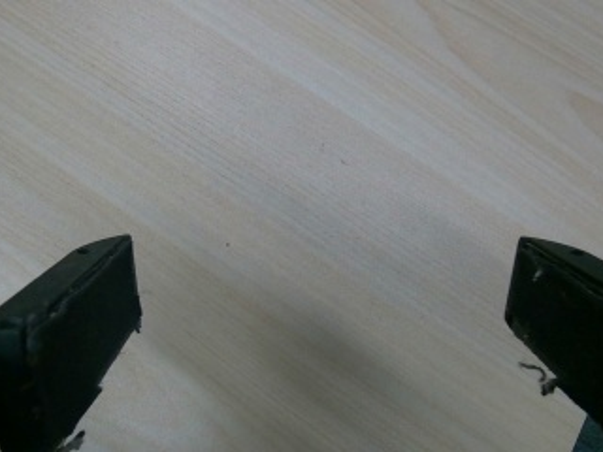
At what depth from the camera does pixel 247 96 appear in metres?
0.162

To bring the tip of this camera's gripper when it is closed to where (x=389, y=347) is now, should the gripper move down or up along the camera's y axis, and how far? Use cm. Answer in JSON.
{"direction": "down", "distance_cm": 3.6}

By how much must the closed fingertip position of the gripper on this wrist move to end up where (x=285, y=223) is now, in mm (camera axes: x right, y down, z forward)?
(-10, -7, 39)

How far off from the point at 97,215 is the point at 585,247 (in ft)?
0.606

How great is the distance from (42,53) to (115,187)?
65mm

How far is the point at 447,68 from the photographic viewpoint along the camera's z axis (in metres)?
0.174

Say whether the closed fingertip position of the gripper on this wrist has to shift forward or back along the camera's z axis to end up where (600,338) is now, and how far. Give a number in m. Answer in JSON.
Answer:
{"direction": "back", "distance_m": 0.043}

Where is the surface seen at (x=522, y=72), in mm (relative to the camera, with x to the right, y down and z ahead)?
(94, -66, 178)

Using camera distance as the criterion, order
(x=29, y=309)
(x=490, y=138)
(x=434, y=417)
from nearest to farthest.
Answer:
1. (x=29, y=309)
2. (x=434, y=417)
3. (x=490, y=138)

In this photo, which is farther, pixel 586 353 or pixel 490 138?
pixel 490 138

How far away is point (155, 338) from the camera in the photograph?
0.452 ft

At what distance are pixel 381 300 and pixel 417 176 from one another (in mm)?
51

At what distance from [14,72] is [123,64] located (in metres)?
0.042

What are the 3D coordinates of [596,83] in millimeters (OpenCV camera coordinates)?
(127, -61, 180)

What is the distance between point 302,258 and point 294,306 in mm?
17

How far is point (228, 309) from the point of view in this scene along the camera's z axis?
0.468ft

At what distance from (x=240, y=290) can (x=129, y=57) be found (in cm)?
10.3

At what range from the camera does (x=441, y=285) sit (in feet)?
0.501

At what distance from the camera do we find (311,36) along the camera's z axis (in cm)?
17.1

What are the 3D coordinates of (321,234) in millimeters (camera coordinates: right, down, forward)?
(7, 3, 152)

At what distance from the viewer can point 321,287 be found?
0.485 feet

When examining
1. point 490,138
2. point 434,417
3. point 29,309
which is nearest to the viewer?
point 29,309

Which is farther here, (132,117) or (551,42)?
(551,42)

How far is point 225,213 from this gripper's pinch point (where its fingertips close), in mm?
51

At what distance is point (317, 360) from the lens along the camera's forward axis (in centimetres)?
14.2

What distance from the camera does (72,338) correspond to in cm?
6.5

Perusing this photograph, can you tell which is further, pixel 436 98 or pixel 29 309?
pixel 436 98
